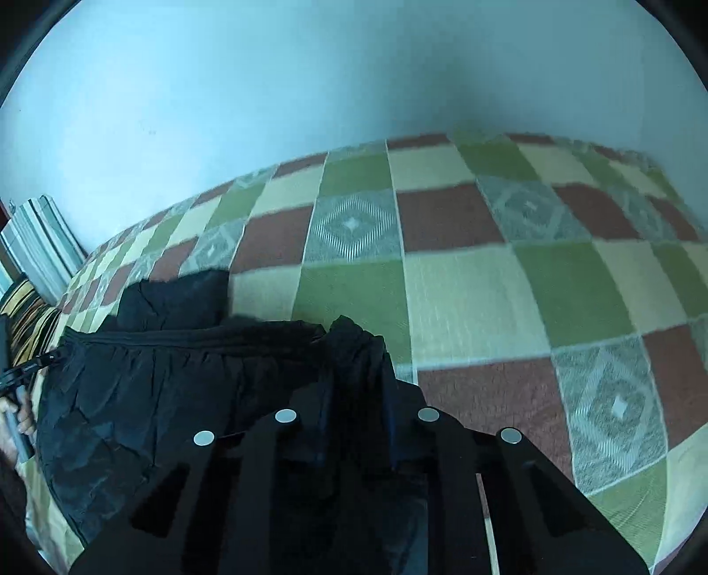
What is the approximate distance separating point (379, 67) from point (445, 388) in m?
0.45

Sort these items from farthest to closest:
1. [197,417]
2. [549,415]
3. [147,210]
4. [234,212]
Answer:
1. [147,210]
2. [234,212]
3. [197,417]
4. [549,415]

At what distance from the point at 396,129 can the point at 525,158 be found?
0.22 metres

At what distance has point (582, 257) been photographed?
0.609ft

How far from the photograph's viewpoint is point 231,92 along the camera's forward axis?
348mm

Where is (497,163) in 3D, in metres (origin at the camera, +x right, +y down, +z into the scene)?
(0.185, -0.174, 0.294)

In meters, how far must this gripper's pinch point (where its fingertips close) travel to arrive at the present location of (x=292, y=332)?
0.07

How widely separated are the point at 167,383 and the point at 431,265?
25.3cm

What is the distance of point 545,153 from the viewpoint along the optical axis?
0.957 feet

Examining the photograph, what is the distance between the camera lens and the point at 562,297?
0.563 feet

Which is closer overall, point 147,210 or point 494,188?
point 494,188

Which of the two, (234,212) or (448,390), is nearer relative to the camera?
(448,390)

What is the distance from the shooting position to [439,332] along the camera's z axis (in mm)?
186

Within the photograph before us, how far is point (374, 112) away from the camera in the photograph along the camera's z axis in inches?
14.87

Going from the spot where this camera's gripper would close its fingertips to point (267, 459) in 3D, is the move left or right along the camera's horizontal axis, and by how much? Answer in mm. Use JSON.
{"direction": "left", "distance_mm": 24}

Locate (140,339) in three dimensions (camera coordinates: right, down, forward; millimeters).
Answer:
(-233, 48, 218)

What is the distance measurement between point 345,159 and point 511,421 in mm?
399

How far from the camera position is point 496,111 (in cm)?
33.8

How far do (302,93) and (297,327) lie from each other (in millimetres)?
404

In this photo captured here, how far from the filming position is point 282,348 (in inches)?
7.10

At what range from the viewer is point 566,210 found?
222 mm

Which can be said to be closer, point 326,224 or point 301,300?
point 301,300

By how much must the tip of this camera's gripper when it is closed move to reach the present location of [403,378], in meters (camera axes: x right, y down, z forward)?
(0.030, 0.019, 0.044)

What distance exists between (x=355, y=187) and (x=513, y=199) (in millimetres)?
192

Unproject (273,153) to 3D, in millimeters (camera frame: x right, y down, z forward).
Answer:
(-158, -268, 445)

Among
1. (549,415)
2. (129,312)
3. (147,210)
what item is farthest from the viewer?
(147,210)

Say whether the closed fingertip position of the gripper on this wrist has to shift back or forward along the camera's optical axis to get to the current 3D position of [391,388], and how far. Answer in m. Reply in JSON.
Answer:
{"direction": "back", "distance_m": 0.035}
